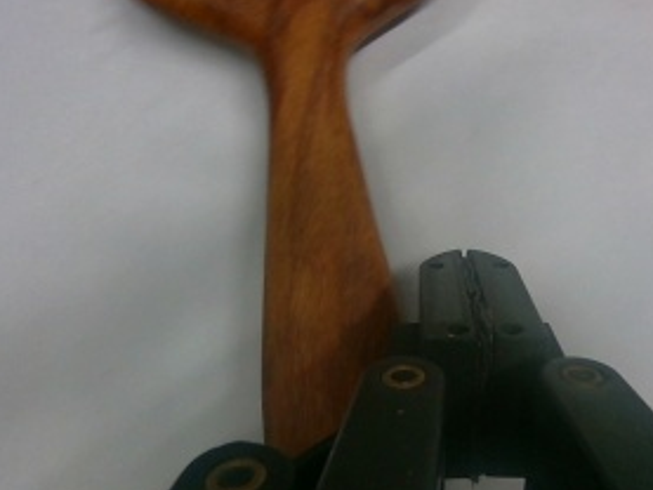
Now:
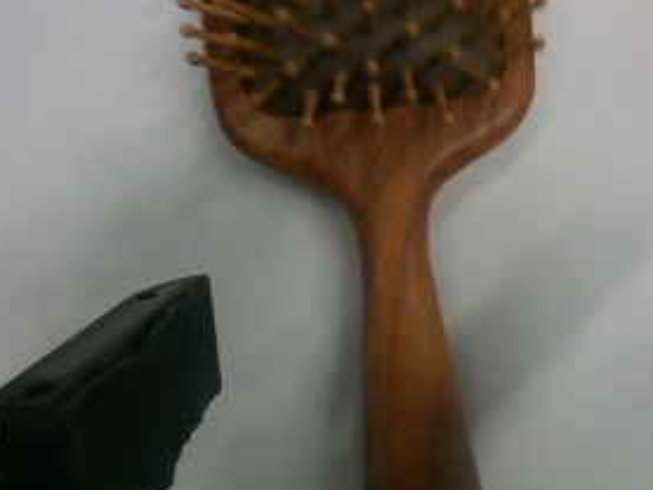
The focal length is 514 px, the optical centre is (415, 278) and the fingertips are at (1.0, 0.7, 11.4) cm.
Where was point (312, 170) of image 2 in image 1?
[212, 11]
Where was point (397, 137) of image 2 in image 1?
out of view
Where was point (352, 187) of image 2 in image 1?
[256, 23]
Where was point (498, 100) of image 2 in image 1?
out of view
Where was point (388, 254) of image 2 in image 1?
[296, 88]
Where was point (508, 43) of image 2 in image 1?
out of view
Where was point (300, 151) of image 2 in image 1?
out of view
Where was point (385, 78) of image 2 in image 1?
out of view
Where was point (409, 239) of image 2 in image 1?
[320, 72]
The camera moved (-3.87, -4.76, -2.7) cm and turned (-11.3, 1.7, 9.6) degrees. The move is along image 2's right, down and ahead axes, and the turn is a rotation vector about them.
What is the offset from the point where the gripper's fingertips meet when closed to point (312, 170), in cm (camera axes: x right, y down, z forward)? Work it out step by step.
Match in image 1: (212, 11)
Lens distortion: small
Without the rotation = (212, 11) rotated by (11.3, -1.7, -9.6) degrees = (109, -92)
Parallax in y = -92 - 170 = -262 px
Pixels from centre = -92 - 278 = -370 px
Depth = (focal length * move down - pixels from centre * move ahead) / parallax = (514 * (-4.76) - (-370) * (-2.7)) / (-262) = (-2446.64 - 999) / (-262) = -3445.64 / (-262) = 13.2 cm
Right of the camera = (x - centre x) * depth / focal length = (312 - 415) * 13.2 / 514 = -2.6 cm
Down from the camera = (y - centre y) * depth / focal length = (170 - 278) * 13.2 / 514 = -2.8 cm
From the fingertips = (right, down, depth) - fingertips = (-2.6, -2.8, 13.2) - (1.0, 0.7, 11.4) = (-3.6, -3.5, 1.8) cm
Between the fingers? no
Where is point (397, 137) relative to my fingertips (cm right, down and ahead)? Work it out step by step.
Match in image 1: out of view, so can't triangulate
Depth by eye: about 12.5 cm
Right of the camera = (x - centre x) * depth / focal length = (397 - 415) * 12.5 / 514 = -0.4 cm
Down from the camera = (y - centre y) * depth / focal length = (137 - 278) * 12.5 / 514 = -3.4 cm
From the fingertips = (right, down, depth) - fingertips = (-0.4, -3.4, 12.5) - (1.0, 0.7, 11.4) = (-1.4, -4.1, 1.1) cm
Between the fingers? no
